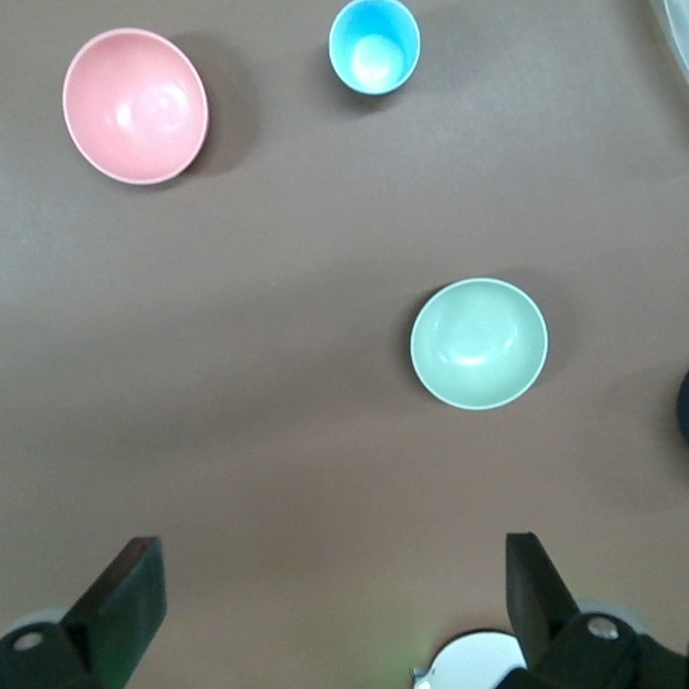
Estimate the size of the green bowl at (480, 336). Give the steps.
Real size ≈ 13.7 cm
Opposite edges: (411, 344), (546, 344)
Size in pixels = 546 - 411 = 135 px
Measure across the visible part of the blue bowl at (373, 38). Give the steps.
Real size ≈ 8.0 cm
Opposite edges: (330, 44), (418, 44)
Size in pixels = 418 - 330 = 88 px
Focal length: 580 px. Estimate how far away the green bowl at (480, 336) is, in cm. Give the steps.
Depth = focal length × real size / size in pixels = 580 × 13.7 / 135 = 58.9 cm
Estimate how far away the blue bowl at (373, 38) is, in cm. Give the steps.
Depth = focal length × real size / size in pixels = 580 × 8.0 / 88 = 52.7 cm
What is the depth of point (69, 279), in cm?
63.1
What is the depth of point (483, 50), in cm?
55.8
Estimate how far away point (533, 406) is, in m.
0.648
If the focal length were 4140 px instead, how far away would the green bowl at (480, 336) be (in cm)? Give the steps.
Depth = focal length × real size / size in pixels = 4140 × 13.7 / 135 = 420.1 cm
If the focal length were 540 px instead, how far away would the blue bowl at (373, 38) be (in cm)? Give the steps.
Depth = focal length × real size / size in pixels = 540 × 8.0 / 88 = 49.1 cm
